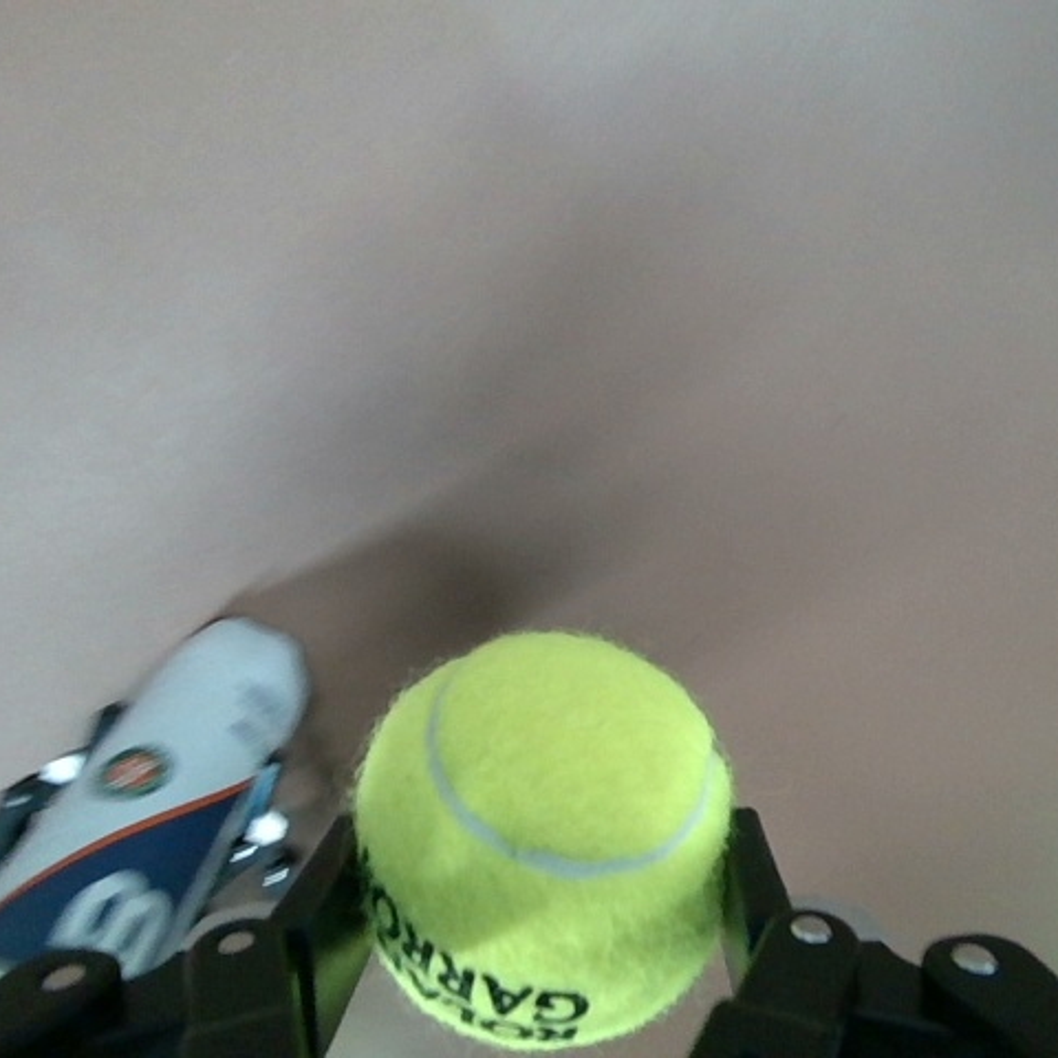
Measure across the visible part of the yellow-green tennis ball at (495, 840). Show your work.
Real size ≈ 5.8 cm
Edges: (360, 840), (724, 840)
Size in the image = 724 - 360 = 364 px
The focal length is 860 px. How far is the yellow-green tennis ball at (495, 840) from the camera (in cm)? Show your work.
Distance from the camera = focal length × real size / size in the image = 860 × 5.8 / 364 = 13.7 cm
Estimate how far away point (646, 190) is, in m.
0.34
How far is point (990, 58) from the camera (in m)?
0.31
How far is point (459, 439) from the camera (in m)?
0.40
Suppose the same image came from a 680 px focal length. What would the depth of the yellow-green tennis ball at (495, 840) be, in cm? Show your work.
Distance from the camera = focal length × real size / size in the image = 680 × 5.8 / 364 = 10.8 cm
